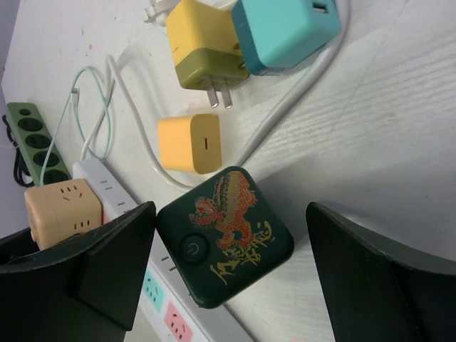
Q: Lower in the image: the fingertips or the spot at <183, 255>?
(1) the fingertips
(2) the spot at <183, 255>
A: (2) the spot at <183, 255>
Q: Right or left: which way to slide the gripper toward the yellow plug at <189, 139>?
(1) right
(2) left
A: (2) left
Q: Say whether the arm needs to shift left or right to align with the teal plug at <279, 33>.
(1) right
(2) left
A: (1) right
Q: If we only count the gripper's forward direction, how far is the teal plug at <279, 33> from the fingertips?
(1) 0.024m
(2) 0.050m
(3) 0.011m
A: (2) 0.050m
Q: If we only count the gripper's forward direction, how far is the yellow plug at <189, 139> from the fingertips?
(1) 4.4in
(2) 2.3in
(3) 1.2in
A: (2) 2.3in
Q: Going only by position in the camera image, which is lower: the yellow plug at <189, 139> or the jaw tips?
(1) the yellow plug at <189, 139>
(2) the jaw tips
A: (2) the jaw tips
